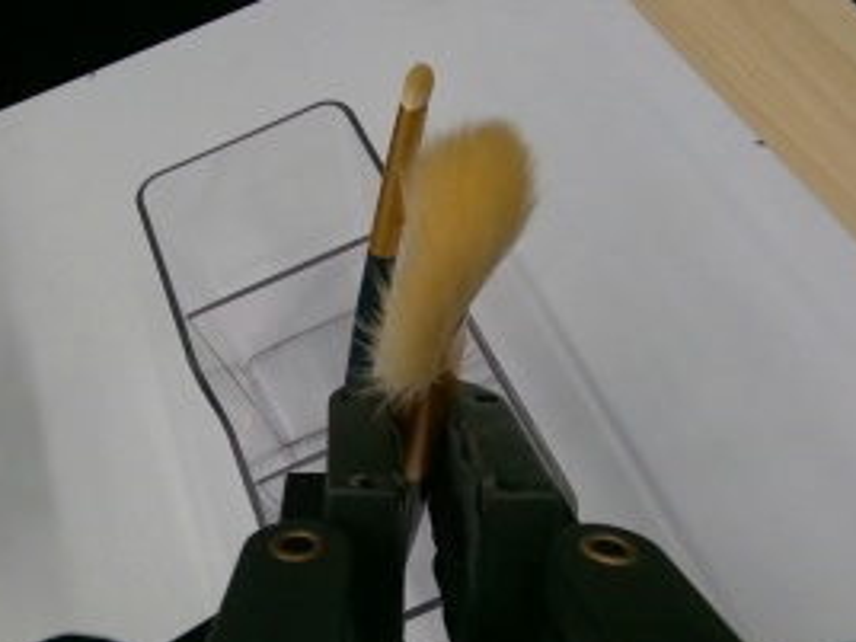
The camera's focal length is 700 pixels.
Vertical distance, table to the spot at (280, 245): 0.068 m
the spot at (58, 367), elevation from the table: 0.000 m
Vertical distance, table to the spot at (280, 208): 0.078 m
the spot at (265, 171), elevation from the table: 0.092 m
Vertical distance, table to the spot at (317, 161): 0.088 m
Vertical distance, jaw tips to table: 0.133 m
